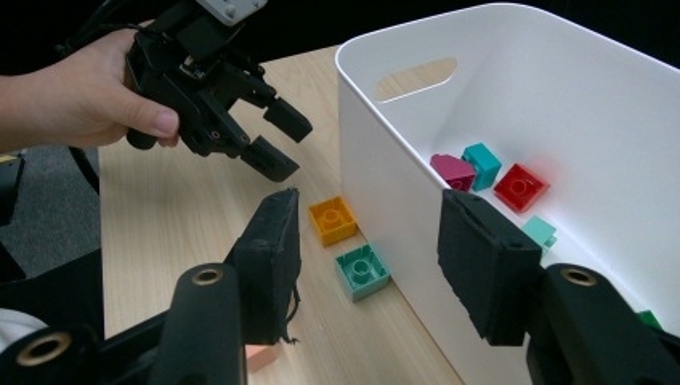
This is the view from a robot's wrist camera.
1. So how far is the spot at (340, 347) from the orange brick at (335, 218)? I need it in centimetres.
9.9 cm.
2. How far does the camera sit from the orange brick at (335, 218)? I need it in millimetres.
293 mm.
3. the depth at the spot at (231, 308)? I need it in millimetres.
59 mm.
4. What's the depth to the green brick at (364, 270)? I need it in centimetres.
27.3 cm.
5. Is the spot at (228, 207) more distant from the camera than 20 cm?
Yep.
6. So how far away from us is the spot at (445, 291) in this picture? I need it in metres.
0.194 m.
